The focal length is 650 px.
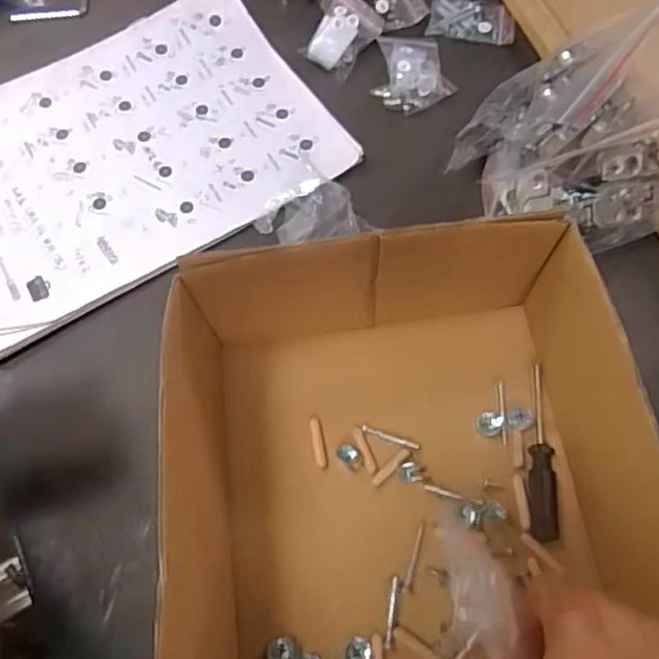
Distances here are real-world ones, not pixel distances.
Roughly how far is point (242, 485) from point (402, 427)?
0.098m

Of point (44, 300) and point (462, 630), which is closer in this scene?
point (462, 630)

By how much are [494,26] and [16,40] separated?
0.399 metres

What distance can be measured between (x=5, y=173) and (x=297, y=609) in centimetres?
35.9

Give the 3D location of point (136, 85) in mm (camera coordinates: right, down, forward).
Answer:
(-152, -192, 501)

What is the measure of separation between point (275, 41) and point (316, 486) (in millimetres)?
350

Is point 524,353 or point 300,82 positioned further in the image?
point 300,82

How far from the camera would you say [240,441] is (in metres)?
0.373

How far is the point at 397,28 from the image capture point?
511 millimetres

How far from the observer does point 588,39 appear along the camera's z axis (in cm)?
38.6

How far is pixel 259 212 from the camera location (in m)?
0.445

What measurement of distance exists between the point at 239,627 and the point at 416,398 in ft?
0.514

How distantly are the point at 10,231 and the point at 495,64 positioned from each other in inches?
15.10

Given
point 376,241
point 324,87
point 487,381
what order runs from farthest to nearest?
point 324,87
point 487,381
point 376,241

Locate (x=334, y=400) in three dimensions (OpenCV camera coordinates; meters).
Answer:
(0.003, 0.042, 0.391)

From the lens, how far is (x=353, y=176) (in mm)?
474

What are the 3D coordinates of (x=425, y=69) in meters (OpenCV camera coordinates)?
(0.074, -0.200, 0.486)

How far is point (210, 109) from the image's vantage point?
491 millimetres

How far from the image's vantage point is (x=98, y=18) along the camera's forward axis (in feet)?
1.773

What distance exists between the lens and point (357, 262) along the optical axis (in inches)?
12.97

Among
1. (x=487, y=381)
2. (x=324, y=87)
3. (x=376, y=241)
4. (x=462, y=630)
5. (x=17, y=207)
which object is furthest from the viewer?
(x=324, y=87)

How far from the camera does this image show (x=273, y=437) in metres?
0.379

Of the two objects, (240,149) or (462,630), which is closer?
(462,630)
